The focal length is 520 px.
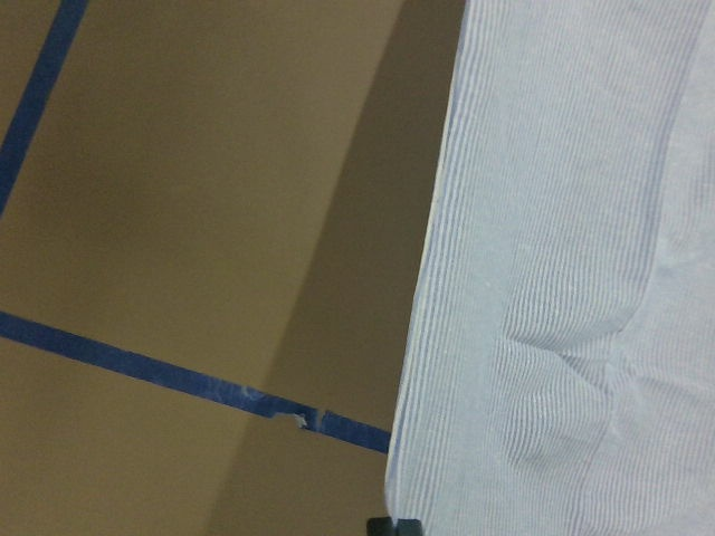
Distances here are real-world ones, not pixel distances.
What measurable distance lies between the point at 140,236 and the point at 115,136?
4.3cm

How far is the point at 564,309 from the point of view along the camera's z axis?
0.760ft

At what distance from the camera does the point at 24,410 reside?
209mm

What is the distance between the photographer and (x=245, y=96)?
224 mm

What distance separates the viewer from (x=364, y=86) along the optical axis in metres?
0.232

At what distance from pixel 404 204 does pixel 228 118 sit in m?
0.085

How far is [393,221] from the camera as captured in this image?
23.3 centimetres

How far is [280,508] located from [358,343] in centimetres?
7.8

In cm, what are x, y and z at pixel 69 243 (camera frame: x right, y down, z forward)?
(-11.8, -1.1, 21.3)

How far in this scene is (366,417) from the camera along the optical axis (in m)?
0.230

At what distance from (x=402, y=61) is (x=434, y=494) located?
18.2 centimetres

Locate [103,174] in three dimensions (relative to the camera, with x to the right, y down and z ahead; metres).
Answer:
(-0.106, -0.040, 0.215)

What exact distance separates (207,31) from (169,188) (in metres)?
0.069

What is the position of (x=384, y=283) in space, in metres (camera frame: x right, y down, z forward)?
(0.012, 0.005, 0.231)

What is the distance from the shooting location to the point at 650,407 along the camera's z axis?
9.53 inches

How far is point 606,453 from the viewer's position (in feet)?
0.773

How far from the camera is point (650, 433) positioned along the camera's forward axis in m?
0.242

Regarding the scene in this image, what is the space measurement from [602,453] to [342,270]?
0.144m
